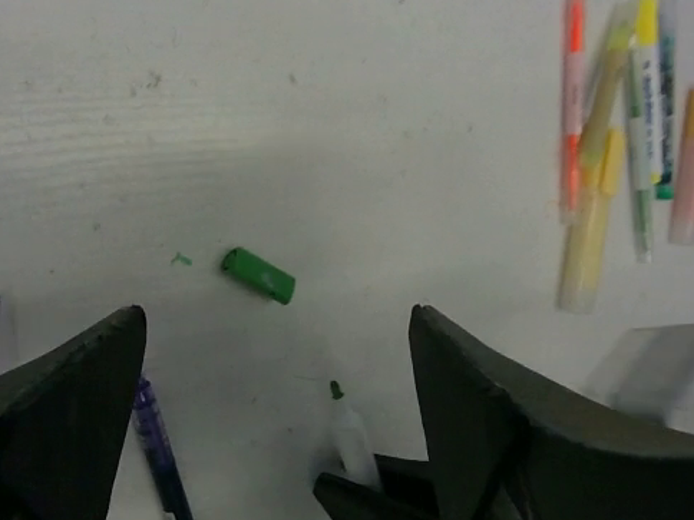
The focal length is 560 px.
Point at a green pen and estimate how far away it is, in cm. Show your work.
Location: (640, 148)
Edges: (633, 40), (646, 262)
Apparent size = √((646 - 633)² + (262 - 40)²) = 222 px
Physical size ≈ 15.1 cm
Depth = focal length × physical size / apparent size = 560 × 15.1 / 222 = 38.1 cm
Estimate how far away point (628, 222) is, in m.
0.377
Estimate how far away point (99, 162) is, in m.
0.199
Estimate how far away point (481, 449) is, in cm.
9.3
